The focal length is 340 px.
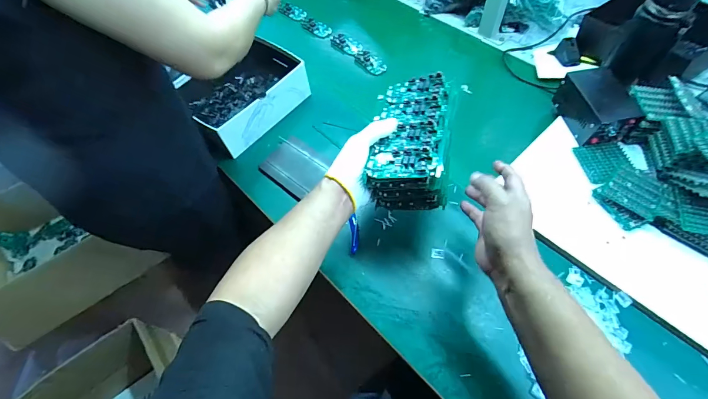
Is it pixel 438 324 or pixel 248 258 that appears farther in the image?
pixel 438 324

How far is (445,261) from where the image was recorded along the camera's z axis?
57.7cm

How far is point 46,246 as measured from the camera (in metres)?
1.192

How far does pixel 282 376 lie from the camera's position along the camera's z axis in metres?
1.191

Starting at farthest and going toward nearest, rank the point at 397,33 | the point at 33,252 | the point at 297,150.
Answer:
the point at 33,252 → the point at 397,33 → the point at 297,150

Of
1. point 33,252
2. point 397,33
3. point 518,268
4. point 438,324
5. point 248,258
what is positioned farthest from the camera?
point 33,252

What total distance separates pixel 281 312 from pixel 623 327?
48.8 centimetres

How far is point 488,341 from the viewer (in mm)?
498

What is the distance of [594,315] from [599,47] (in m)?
0.599

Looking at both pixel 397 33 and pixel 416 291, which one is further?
pixel 397 33

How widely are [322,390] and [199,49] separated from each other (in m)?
1.105

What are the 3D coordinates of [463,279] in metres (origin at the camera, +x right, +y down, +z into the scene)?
(0.176, 0.128, 0.554)

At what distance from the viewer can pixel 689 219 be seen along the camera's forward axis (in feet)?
1.721

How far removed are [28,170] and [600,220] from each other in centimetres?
91.5

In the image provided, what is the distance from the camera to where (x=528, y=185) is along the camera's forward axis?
73.4 cm

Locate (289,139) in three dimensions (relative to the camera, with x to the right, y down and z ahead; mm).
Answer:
(-135, -126, 717)

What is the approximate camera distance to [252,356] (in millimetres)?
358

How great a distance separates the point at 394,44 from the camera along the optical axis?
1.001 meters

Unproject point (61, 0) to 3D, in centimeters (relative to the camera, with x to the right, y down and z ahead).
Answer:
(-30.4, -20.7, 35.8)

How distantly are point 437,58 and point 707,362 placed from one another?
2.723 feet

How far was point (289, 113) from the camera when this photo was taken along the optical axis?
2.542 ft

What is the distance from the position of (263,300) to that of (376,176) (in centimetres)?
21.7

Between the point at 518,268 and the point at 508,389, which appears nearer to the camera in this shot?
the point at 518,268
